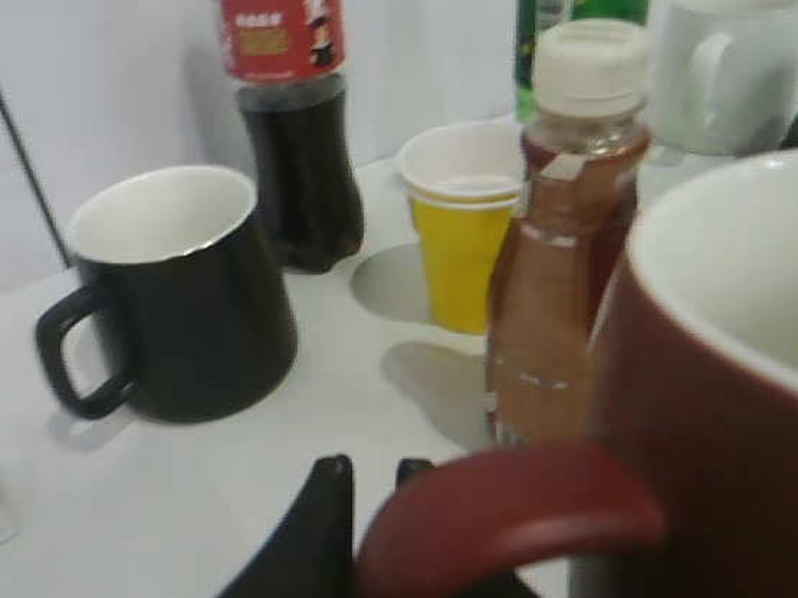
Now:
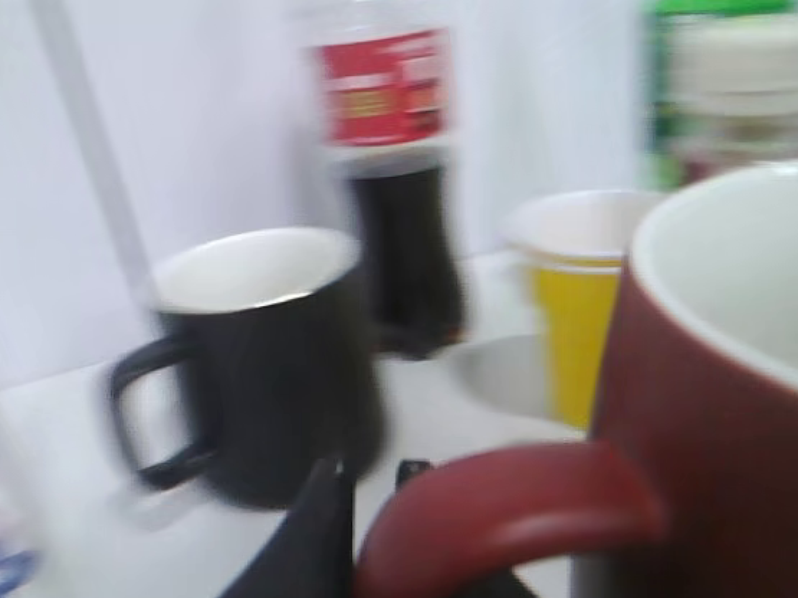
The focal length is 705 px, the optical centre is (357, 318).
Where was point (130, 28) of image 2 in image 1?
out of view
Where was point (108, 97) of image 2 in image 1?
out of view
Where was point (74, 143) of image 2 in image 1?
out of view
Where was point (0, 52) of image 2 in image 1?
out of view
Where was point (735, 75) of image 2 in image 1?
out of view
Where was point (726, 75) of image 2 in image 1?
out of view
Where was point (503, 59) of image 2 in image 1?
out of view
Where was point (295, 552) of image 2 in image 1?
on the gripper
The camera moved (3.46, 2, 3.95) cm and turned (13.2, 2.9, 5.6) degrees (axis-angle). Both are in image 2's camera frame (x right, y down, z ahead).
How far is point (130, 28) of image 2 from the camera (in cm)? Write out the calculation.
Match in image 1: out of view, so can't triangulate
Estimated depth ≈ 41.1 cm
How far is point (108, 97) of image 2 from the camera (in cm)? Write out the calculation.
Match in image 1: out of view, so can't triangulate
Estimated depth ≈ 41.9 cm
